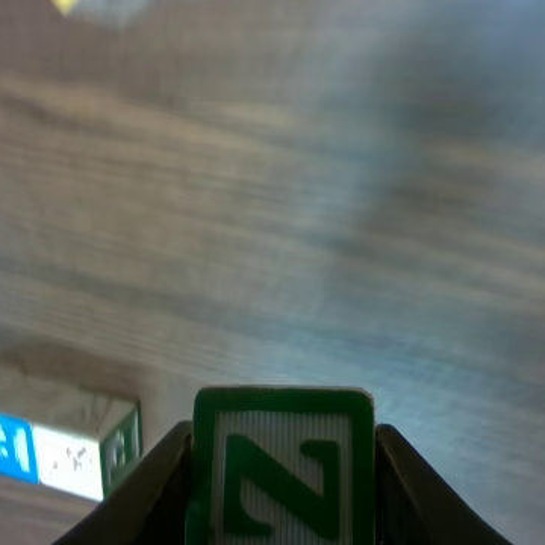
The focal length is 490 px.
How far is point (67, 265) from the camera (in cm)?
20.3
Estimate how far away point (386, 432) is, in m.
0.087
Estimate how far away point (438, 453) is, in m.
0.181
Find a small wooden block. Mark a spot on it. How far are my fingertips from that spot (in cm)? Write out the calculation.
Where the fingertips would meet: at (282, 450), depth ≈ 9.5 cm
Small wooden block: at (282, 447), depth ≈ 8.1 cm
Ahead = object depth − fingertip depth = 8.1 − 9.5 = -1.4 cm
Right of the fingertips ≈ 0.0 cm
Down from the fingertips ≈ -0.5 cm
Straight-line distance = √(ahead² + right² + down²) = √((-1.4)² + 0.0² + (-0.5)²) = 1.5 cm
